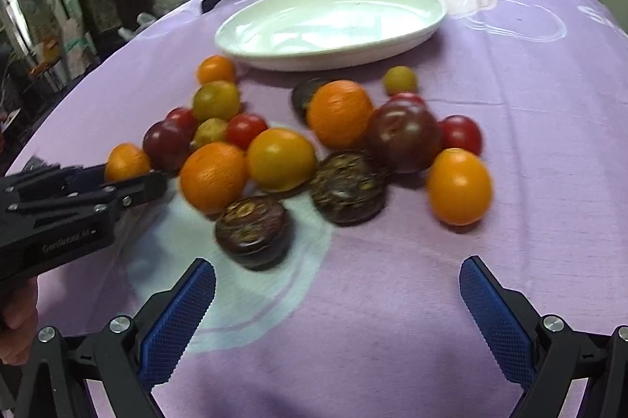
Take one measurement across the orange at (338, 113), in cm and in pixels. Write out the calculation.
Physical size ≈ 4.2 cm
Opposite edges: (325, 146), (352, 81)
Size in pixels = √((352 - 325)² + (146 - 81)²) = 70 px
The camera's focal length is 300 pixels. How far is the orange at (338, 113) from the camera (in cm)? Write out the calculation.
Depth = focal length × physical size / size in pixels = 300 × 4.2 / 70 = 18.0 cm
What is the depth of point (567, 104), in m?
0.193
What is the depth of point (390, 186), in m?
0.171
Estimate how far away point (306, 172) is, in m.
0.167
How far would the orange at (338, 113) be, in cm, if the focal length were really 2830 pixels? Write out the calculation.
Depth = focal length × physical size / size in pixels = 2830 × 4.2 / 70 = 169.8 cm
